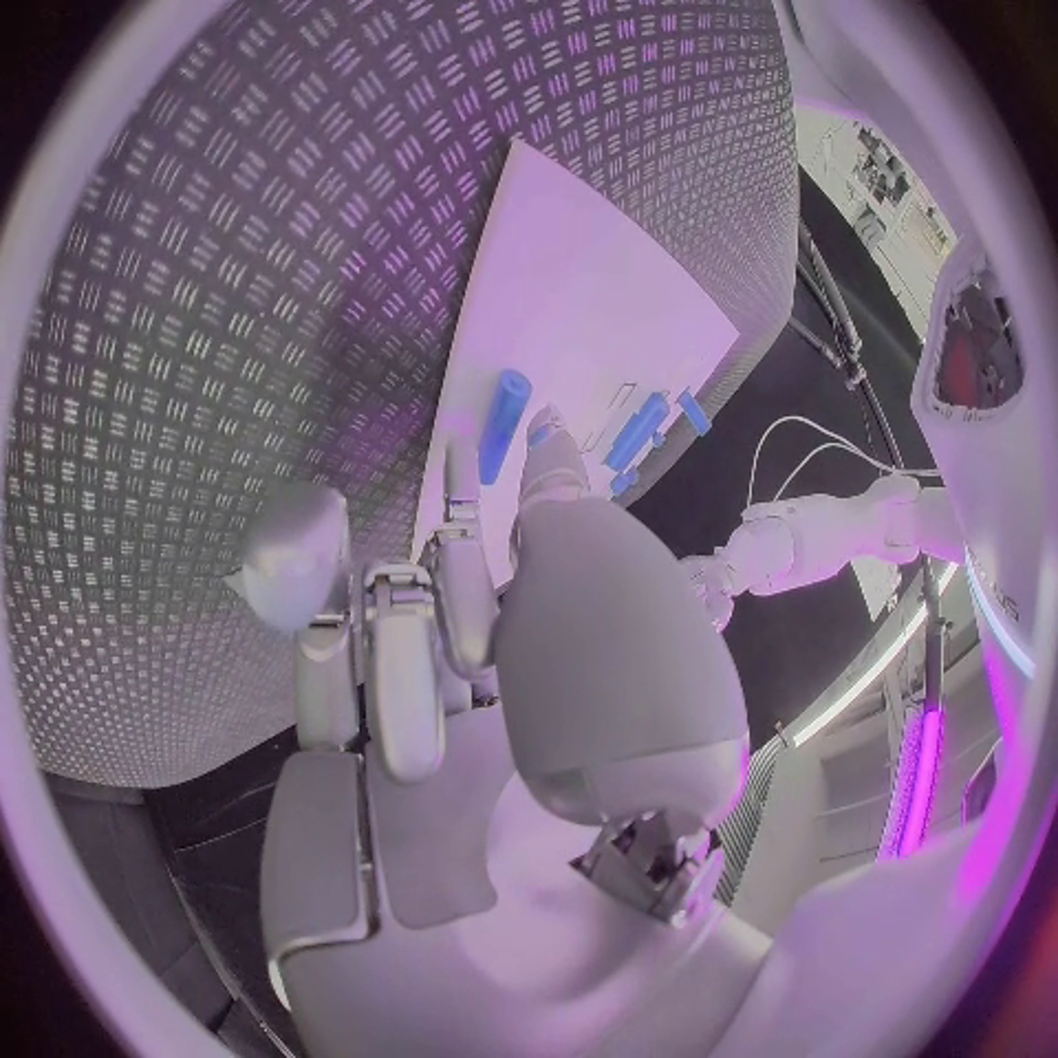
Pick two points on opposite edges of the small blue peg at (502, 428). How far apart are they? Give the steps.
Real size: about 5.0 cm
Opposite edges: (487, 486), (517, 373)
Size in the image = sqrt((517 - 487)^2 + (486 - 373)^2) = 117 px
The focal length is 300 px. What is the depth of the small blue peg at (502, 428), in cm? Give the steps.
Depth = focal length * real size / size in the image = 300 * 5.0 / 117 = 12.8 cm
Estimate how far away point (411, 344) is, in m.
0.091
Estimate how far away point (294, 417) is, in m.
0.079
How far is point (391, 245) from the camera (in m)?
0.063
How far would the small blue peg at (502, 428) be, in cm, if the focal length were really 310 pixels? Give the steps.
Depth = focal length * real size / size in the image = 310 * 5.0 / 117 = 13.2 cm
